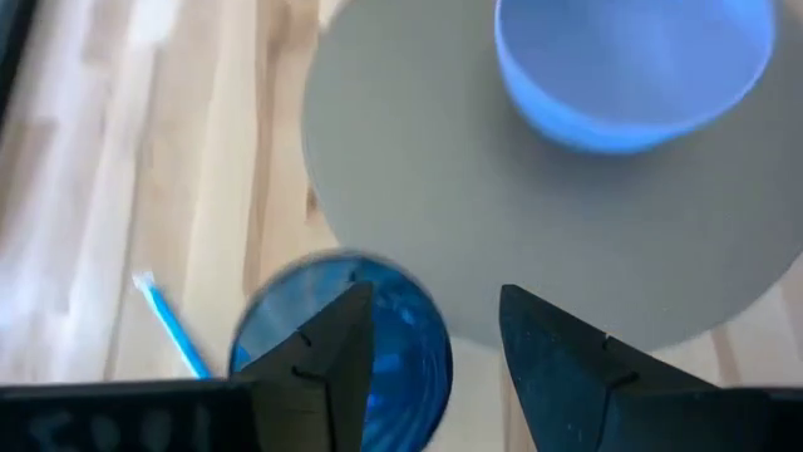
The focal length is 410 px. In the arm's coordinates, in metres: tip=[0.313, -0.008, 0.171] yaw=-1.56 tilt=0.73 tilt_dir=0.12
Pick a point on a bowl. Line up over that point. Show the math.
Bowl: pixel (625, 69)
Spot straight below the gripper: (445, 330)
Offset right in the image ≈ 0.135 m
Offset up in the image ≈ 0.190 m
Image right, in the arm's axes = (cos(yaw), sin(yaw)) = (cos(-1.56), sin(-1.56)) = (0.011, -1.000)
Image up, in the arm's axes = (-sin(yaw), cos(yaw)) = (1.000, 0.011)
Move = offset right × image right + offset up × image up = 0.135 × (0.011, -1.000) + 0.190 × (1.000, 0.011) = (0.191, -0.133) m
Target = tip + move = (0.313, -0.008) + (0.191, -0.133) = (0.504, -0.141) m
Length of the move = √(0.191² + (-0.133)²) = 0.233 m
Lined up before moving (within 0.02 m)? 0.233 ≥ 0.02, so no
